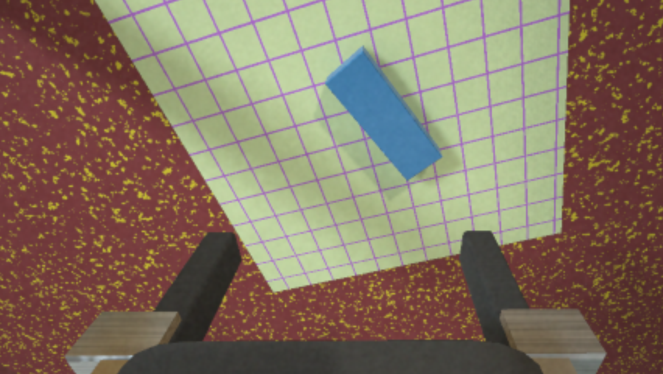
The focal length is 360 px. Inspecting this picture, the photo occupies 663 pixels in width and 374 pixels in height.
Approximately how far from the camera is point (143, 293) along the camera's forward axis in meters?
0.358

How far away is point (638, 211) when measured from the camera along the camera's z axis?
0.263 metres

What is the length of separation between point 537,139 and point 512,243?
97 millimetres

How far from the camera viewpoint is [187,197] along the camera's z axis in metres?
0.297

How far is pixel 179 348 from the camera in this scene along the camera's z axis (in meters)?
0.076

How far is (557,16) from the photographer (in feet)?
0.674

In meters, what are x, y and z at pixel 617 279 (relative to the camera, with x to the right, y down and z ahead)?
(0.271, 0.087, 0.300)

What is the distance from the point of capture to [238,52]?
237 mm

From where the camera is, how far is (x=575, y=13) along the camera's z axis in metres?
0.204

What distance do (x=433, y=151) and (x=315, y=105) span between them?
0.086 m

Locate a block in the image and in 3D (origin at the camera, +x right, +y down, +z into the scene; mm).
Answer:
(383, 114), at (35, -45, 227)

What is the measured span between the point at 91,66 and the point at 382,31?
0.605 feet

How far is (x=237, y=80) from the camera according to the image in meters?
0.246

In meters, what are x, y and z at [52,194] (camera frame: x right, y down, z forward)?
(-0.213, 0.007, 0.307)

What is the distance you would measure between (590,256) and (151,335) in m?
0.340
